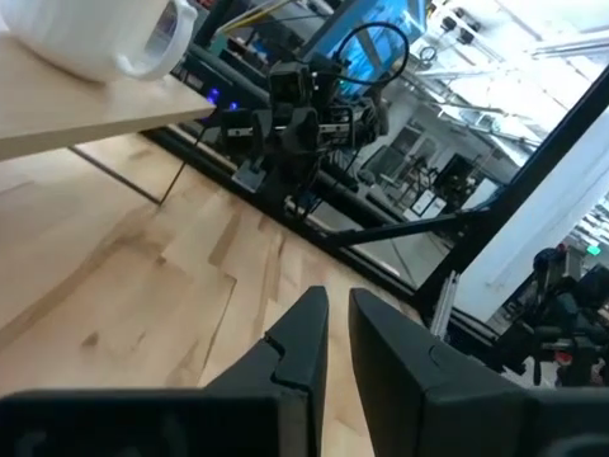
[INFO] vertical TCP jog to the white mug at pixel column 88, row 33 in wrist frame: 9 cm up
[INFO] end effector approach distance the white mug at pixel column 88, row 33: 20 cm
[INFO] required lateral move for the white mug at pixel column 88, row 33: Left
